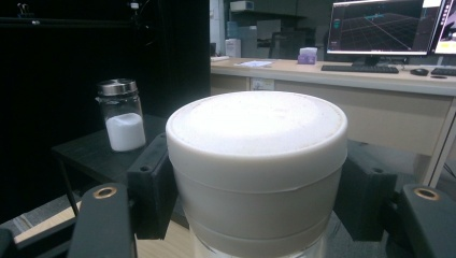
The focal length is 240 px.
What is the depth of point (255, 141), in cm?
6.4
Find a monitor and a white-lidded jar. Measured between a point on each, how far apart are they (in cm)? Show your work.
Monitor: pixel (379, 28), depth ≈ 157.1 cm
White-lidded jar: pixel (257, 142), depth ≈ 6.3 cm
Gap across the image ≈ 122.5 cm
Depth gap = 157.1 - 6.3 = 150.8 cm
Straight-line distance = √(gap across the image² + depth gap²) = √(122.5² + 150.8²) = 194.3 cm
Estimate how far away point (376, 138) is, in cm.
144.2
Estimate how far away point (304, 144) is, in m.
0.061
